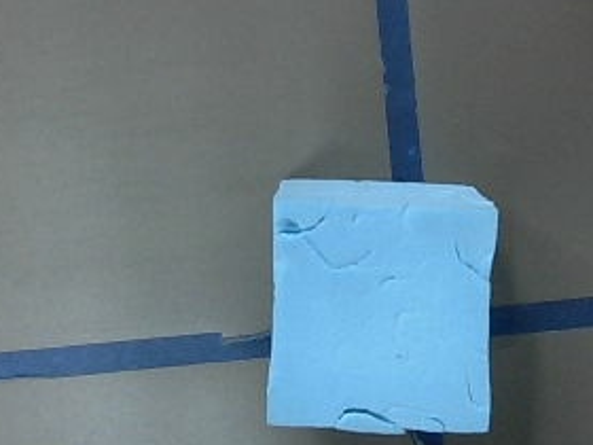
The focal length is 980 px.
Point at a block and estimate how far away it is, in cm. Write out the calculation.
Position in the image: (380, 261)
Edges: (274, 304), (488, 311)
Size in the image = √((488 - 274)² + (311 - 304)²) = 214 px
Real size ≈ 5.5 cm
Depth = focal length × real size / size in the image = 980 × 5.5 / 214 = 25.2 cm
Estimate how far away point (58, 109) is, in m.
0.307
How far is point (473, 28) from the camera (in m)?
0.307
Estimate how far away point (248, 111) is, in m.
0.309
